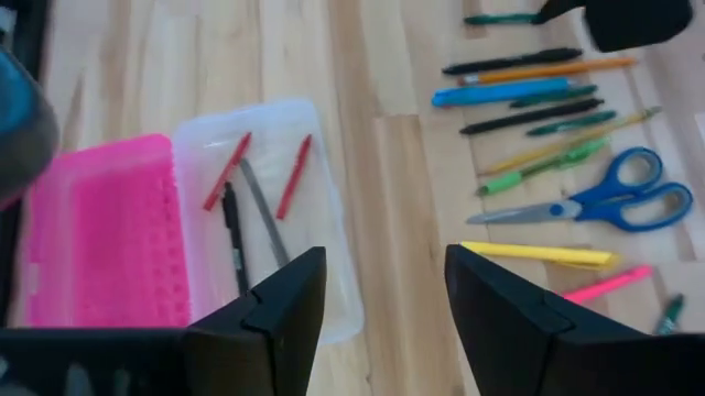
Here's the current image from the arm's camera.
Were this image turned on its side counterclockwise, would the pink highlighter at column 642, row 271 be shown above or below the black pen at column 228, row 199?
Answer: Above
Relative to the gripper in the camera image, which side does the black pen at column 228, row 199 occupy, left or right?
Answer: Left
